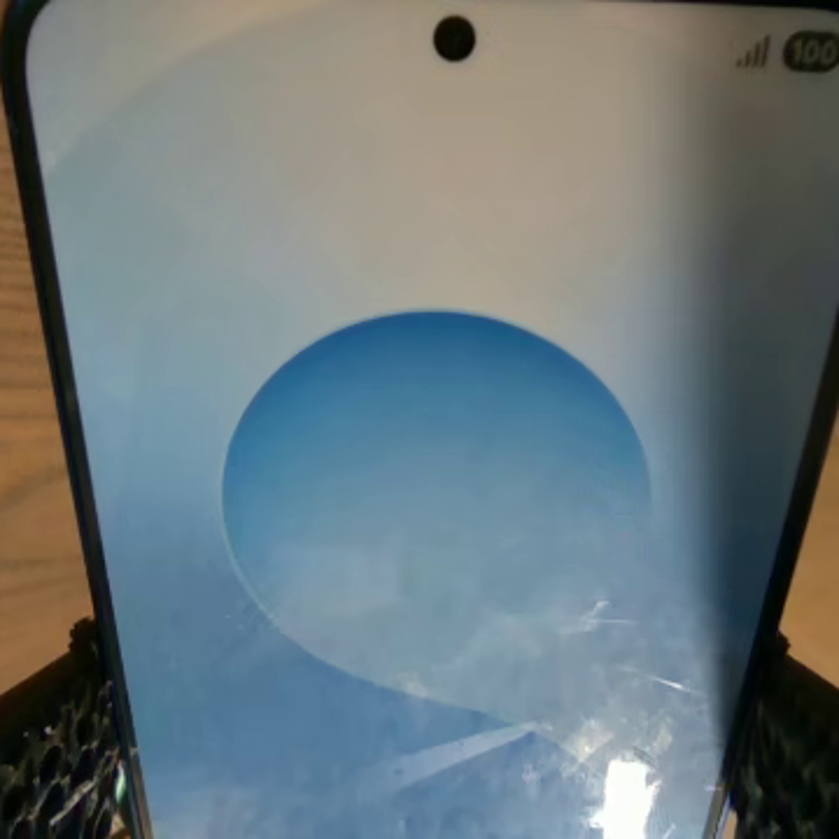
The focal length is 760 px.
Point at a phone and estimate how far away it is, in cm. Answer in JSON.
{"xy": [457, 236], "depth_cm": 6.6}
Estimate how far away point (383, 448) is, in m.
0.07
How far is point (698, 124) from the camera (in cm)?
6.2
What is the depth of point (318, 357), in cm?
7.1
